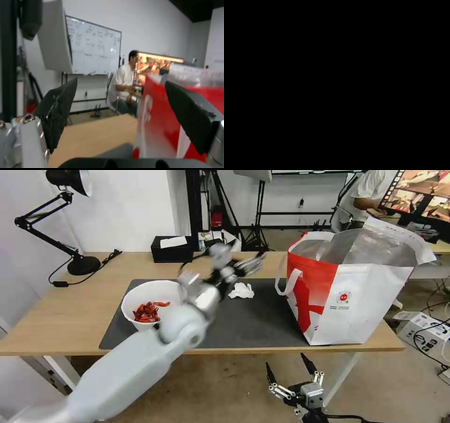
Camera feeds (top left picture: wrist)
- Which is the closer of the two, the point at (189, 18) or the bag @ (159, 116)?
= bag @ (159, 116)
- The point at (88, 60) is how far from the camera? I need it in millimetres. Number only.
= 2949
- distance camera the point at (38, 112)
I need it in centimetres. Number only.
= 8.1
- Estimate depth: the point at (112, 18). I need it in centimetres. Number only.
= 320.1
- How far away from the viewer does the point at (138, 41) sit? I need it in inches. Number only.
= 150.8
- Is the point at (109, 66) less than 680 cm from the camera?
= Yes.
